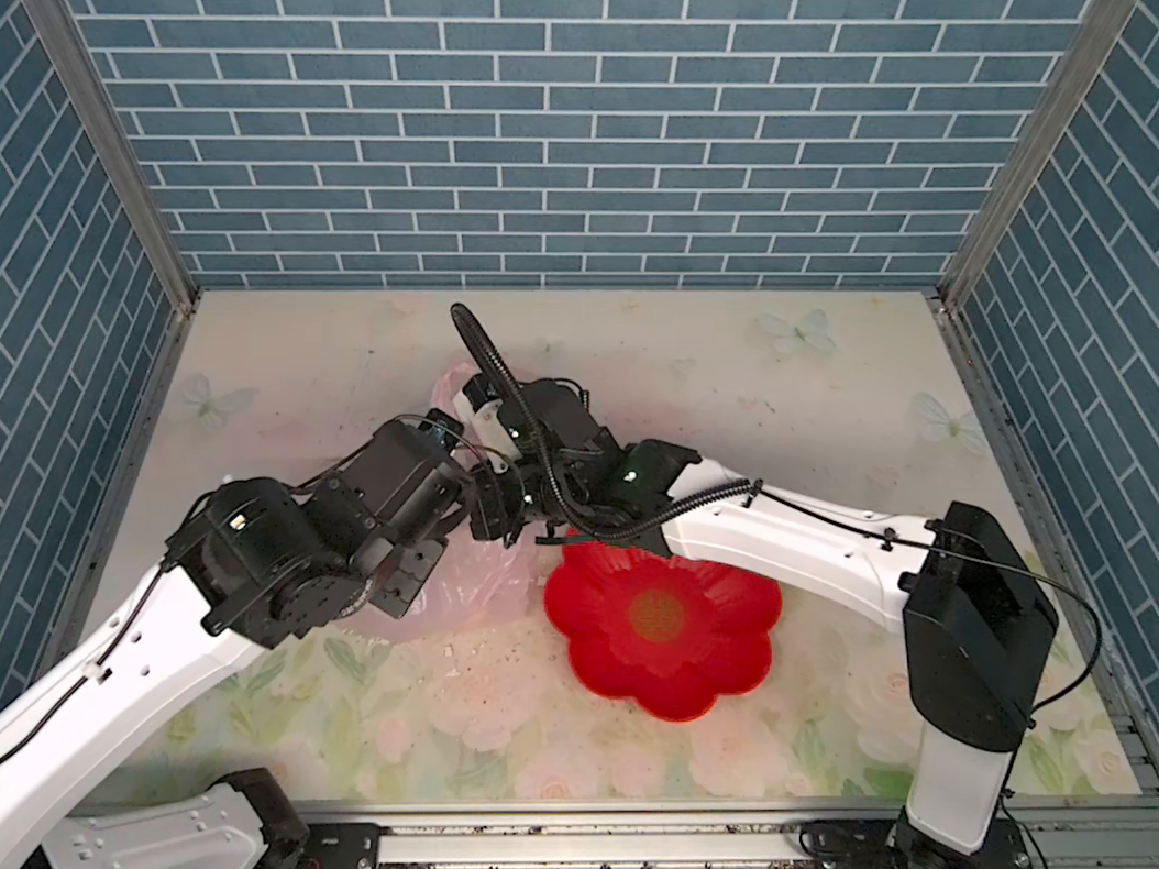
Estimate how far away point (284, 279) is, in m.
1.266
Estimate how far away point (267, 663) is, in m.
0.877
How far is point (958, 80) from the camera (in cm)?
100.9
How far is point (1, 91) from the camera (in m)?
0.858
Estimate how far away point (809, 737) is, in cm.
83.3
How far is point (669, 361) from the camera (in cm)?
115.8
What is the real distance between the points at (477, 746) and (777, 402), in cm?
59.4
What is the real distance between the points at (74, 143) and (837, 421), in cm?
104.3
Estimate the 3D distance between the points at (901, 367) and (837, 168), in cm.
30.3
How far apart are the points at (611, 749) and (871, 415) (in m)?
0.572
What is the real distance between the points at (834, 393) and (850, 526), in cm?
63.7
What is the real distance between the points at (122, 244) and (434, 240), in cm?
42.9
